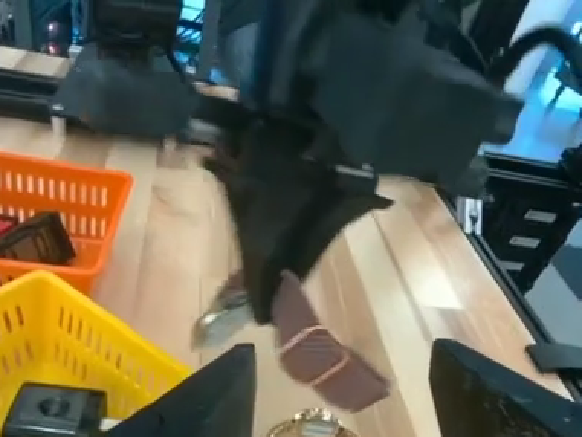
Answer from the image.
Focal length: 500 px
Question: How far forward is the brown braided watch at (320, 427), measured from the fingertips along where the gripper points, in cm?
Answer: 13.8 cm

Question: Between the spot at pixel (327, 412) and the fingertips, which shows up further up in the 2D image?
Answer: the fingertips

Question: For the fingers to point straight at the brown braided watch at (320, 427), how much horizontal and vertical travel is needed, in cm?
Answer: left by 0.2 cm and down by 12.0 cm

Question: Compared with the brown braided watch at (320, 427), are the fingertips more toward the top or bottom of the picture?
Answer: top

